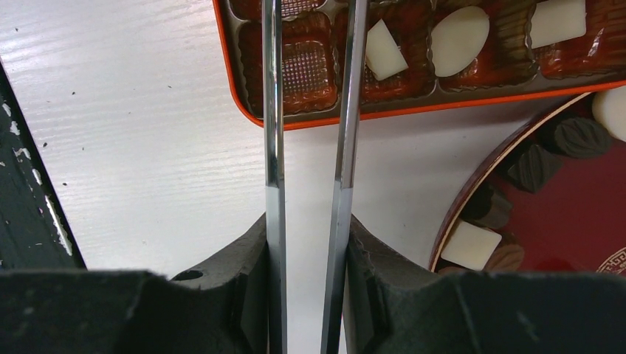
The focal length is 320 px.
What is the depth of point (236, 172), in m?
0.21
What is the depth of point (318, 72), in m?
0.18
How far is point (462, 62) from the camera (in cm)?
16.6
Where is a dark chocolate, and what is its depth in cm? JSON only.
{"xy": [486, 212], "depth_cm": 18.1}
